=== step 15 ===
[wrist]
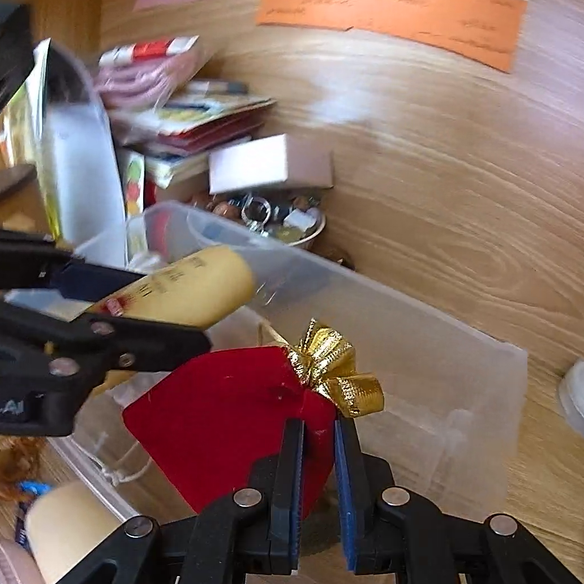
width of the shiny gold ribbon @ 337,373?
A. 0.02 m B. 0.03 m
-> A. 0.02 m
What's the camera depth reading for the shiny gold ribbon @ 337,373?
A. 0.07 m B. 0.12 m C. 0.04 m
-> B. 0.12 m
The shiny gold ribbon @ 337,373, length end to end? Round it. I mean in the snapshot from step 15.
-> 0.04 m
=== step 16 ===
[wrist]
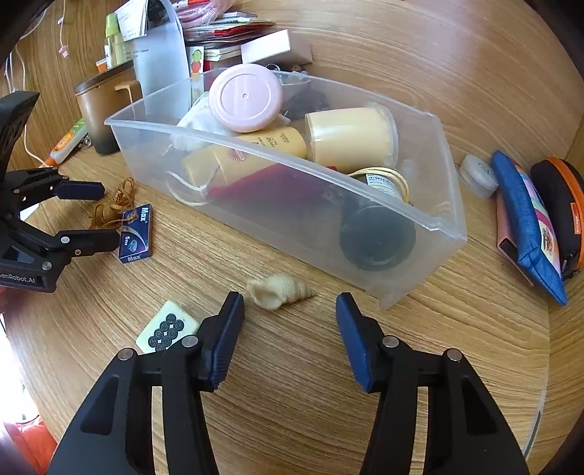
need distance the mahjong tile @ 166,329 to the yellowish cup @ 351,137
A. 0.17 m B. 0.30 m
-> A. 0.17 m
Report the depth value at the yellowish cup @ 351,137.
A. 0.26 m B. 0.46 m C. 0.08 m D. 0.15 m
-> D. 0.15 m
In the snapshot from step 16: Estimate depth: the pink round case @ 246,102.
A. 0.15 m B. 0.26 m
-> A. 0.15 m
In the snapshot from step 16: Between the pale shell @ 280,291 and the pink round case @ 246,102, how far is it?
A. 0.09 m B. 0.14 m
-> B. 0.14 m
